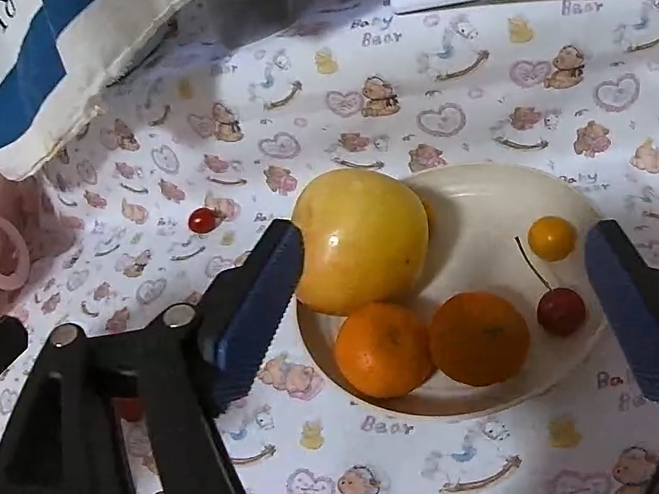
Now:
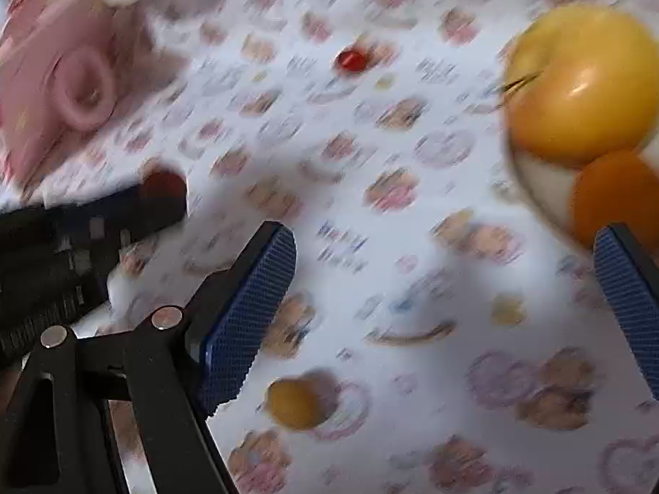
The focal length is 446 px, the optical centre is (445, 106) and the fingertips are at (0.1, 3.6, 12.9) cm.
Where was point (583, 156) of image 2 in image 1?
[344, 311]
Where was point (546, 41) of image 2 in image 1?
[306, 212]
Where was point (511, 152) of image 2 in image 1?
[303, 305]
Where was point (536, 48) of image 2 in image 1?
[302, 217]
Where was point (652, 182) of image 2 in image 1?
[396, 331]
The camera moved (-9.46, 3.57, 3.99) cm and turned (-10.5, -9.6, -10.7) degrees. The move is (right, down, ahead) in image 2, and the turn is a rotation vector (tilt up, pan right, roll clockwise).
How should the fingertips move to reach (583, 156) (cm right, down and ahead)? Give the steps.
Match in image 1: (344, 311)
Lens distortion: too large to triangulate
Estimated depth: about 19.9 cm
Right of the camera: about 6.4 cm
Down from the camera: about 2.3 cm
From the fingertips = (right, down, depth) - fingertips = (6.4, 2.3, 19.9) - (0.1, 3.6, 12.9) = (6.3, -1.3, 7.0) cm
Between the fingers? no
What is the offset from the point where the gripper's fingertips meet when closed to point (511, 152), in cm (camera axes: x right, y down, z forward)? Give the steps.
Match in image 1: (303, 305)
Lens distortion: too large to triangulate
Estimated depth: about 22.9 cm
Right of the camera = (x - centre x) * depth / focal length = (511 - 445) * 22.9 / 446 = 3.4 cm
Down from the camera = (y - centre y) * depth / focal length = (152 - 106) * 22.9 / 446 = 2.4 cm
From the fingertips = (right, down, depth) - fingertips = (3.4, 2.4, 22.9) - (0.1, 3.6, 12.9) = (3.3, -1.2, 10.0) cm
Between the fingers? no
